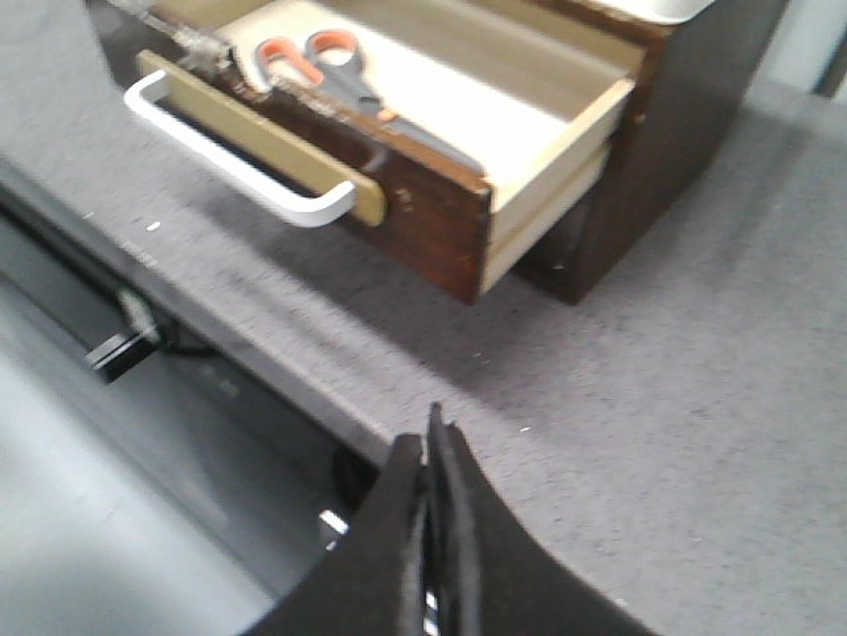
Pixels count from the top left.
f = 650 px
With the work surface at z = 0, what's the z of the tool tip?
25.4 cm
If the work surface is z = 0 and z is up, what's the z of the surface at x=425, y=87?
12.1 cm
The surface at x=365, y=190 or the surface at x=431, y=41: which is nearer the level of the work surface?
the surface at x=431, y=41
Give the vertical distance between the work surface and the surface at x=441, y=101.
12.1 cm
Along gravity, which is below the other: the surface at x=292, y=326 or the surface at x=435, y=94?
the surface at x=292, y=326
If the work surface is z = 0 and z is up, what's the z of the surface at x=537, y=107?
12.6 cm
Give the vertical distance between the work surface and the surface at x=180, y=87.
14.8 cm
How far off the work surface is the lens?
36.2 cm
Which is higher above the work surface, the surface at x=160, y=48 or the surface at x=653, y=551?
the surface at x=160, y=48
